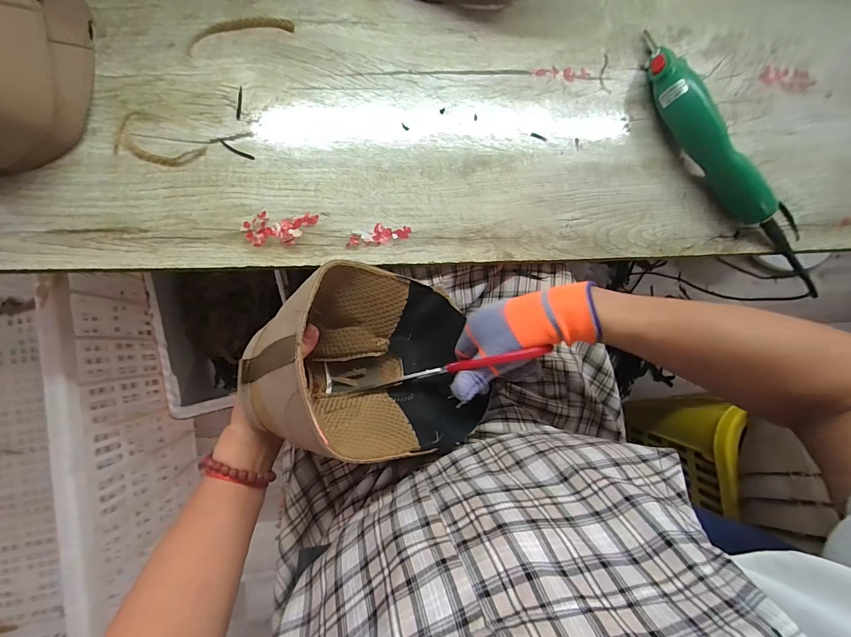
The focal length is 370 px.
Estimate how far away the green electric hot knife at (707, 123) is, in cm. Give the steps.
Edge pixels: (646, 31), (765, 222)
True size across the line of sight: about 25.0 cm
Size in pixels = sqrt((765 - 646)^2 + (222 - 31)^2) = 225 px
Depth = focal length * true size / size in pixels = 370 * 25.0 / 225 = 41.1 cm
